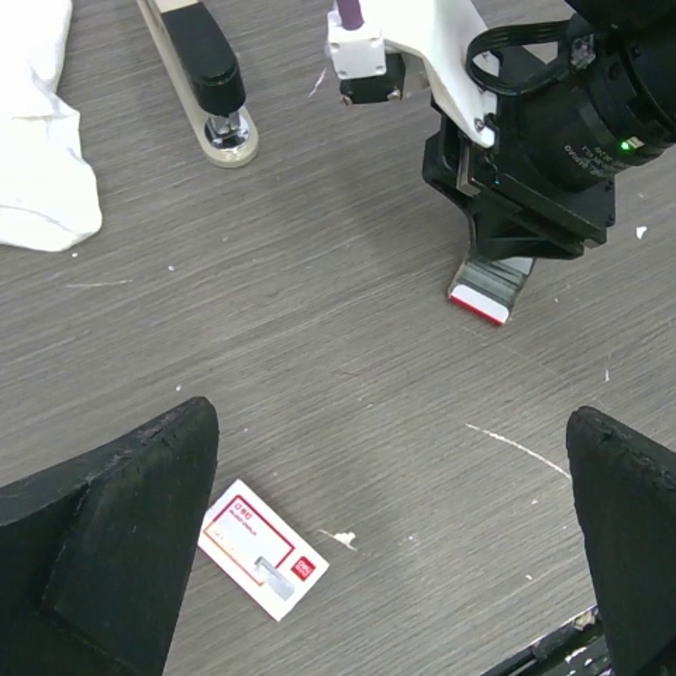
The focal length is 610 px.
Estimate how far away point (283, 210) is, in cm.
38.0
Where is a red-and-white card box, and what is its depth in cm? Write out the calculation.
Position in the image: (251, 542)
Endpoints: (232, 577), (284, 523)
Apparent span = sqrt((284 - 232)**2 + (577 - 523)**2) = 75 px
Physical span ~ 3.7 cm
Distance from the camera = focal length * physical span / apparent span = 610 * 3.7 / 75 = 30.1 cm
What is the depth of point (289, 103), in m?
0.398
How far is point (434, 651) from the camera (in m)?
0.333
